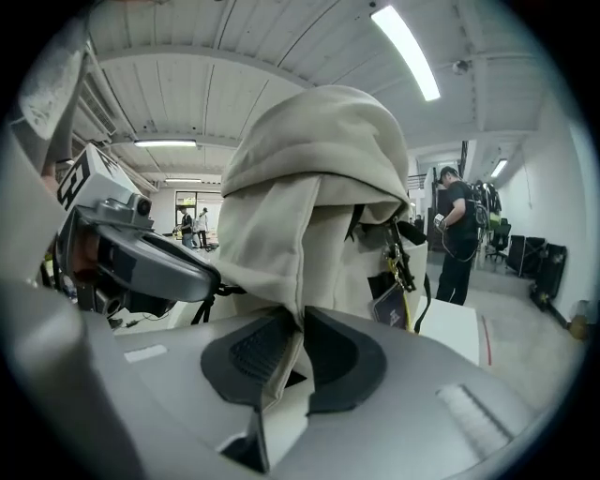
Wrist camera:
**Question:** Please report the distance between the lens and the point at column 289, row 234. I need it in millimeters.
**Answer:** Estimated at 99 mm.

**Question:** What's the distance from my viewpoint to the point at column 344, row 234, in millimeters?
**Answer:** Its depth is about 121 mm.

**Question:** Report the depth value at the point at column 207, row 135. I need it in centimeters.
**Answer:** The depth is 240.8 cm.

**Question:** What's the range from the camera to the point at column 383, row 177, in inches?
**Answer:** About 4.3 in.

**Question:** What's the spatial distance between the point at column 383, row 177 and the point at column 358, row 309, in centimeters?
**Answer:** They're about 13.8 cm apart.

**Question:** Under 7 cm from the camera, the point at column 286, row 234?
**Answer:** No.

